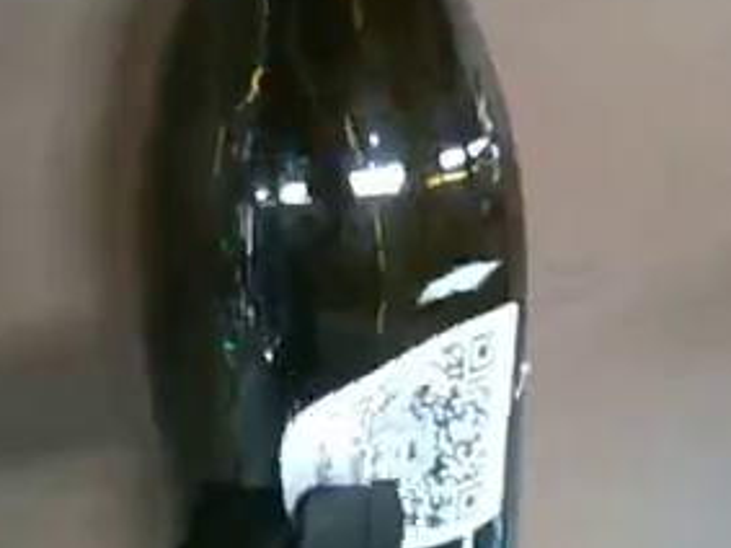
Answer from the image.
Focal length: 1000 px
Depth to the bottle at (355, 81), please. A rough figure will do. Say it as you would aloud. seven inches
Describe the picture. A close, blurry view shows a shiny dark bottle with a white, slanted-edge label against a plain brownish-grey background, with black gripper parts at the bottom.
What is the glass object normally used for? Holding drinks or other liquids
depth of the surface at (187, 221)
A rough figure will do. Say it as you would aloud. eight inches
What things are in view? A dark glass bottle with a white label bearing a QR-like code, and black gripper fingers at the bottom edge.
